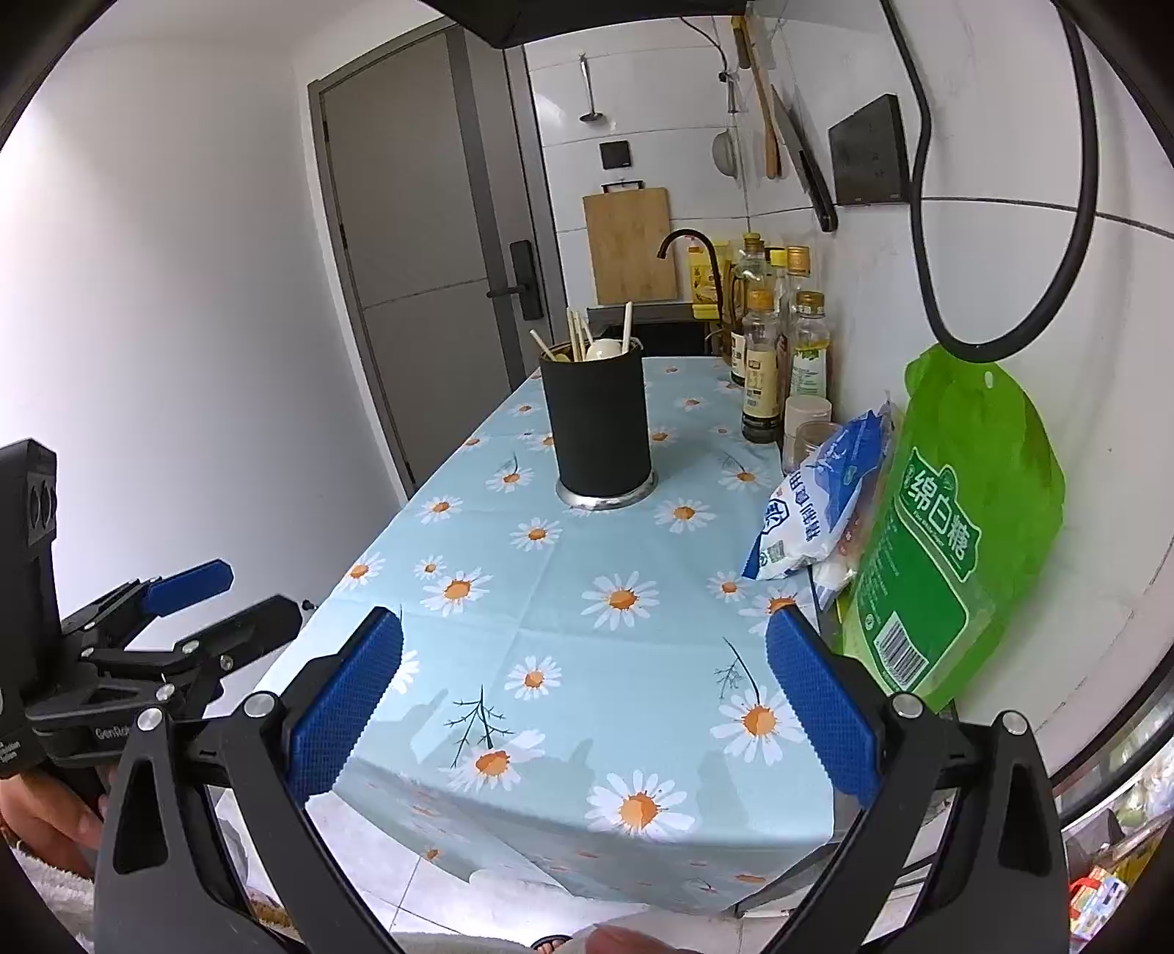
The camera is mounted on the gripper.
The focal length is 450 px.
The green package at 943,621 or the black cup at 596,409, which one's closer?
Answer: The green package is closer to the camera.
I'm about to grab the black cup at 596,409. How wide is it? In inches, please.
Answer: Close to 3.9 in.
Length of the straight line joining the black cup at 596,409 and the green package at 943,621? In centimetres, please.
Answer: My estimate is 35.2 cm.
